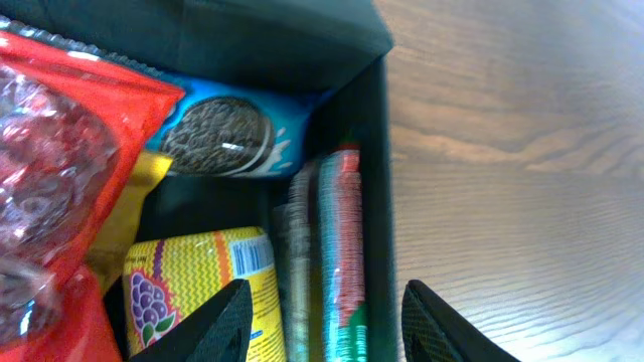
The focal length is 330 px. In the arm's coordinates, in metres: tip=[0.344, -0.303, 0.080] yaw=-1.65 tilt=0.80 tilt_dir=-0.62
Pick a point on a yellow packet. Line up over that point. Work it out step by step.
Yellow packet: pixel (113, 242)
Spot straight below the gripper: (276, 284)
Error right in the image: about -0.058 m
Error up in the image: about 0.015 m
Image right, in the arm's axes = (cos(yaw), sin(yaw)) = (cos(-1.65), sin(-1.65)) = (-0.079, -0.997)
Image up, in the arm's axes = (-sin(yaw), cos(yaw)) = (0.997, -0.079)
Move = error right * image right + error up * image up = -0.058 * (-0.079, -0.997) + 0.015 * (0.997, -0.079) = (0.020, 0.057) m
Target = tip + move = (0.344, -0.303) + (0.020, 0.057) = (0.364, -0.246) m
Length of the move = sqrt(0.020^2 + 0.057^2) = 0.060 m
Lined up before the move (within 0.02 m)? 0.060 >= 0.02, so no
